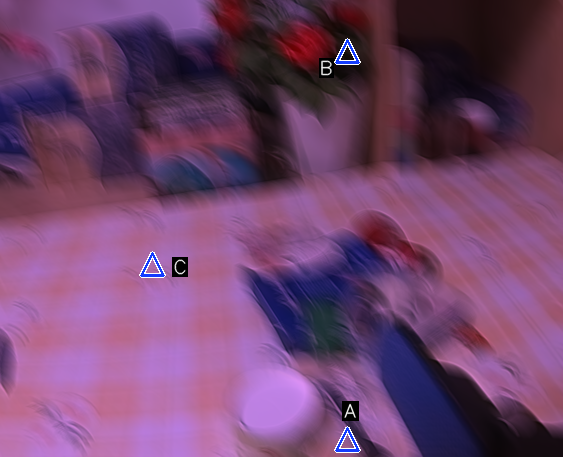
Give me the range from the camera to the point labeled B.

~73 cm

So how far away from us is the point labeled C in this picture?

~61 cm

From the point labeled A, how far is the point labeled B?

~61 cm

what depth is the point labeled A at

~37 cm

